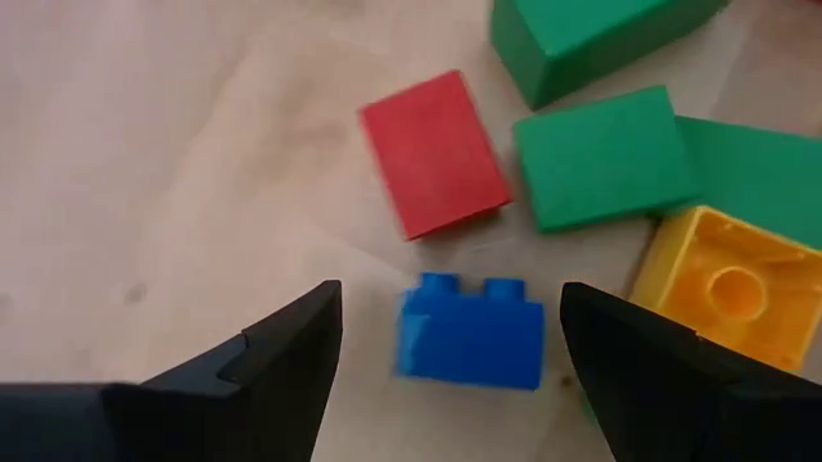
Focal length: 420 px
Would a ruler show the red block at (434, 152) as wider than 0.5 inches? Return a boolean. True
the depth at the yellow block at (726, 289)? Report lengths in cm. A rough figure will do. Approx. 10 centimeters
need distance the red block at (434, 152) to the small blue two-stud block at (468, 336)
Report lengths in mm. Approx. 47 millimeters
